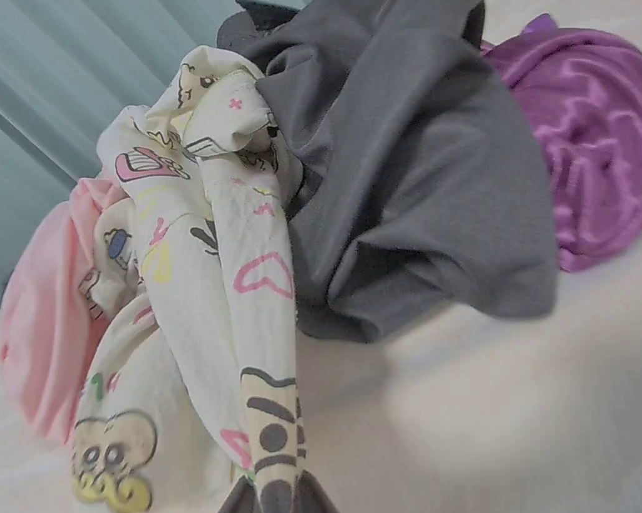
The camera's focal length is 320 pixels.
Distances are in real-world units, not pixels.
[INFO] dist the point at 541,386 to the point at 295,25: 21 cm.
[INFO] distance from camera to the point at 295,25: 17 cm.
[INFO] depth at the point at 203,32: 106 cm.
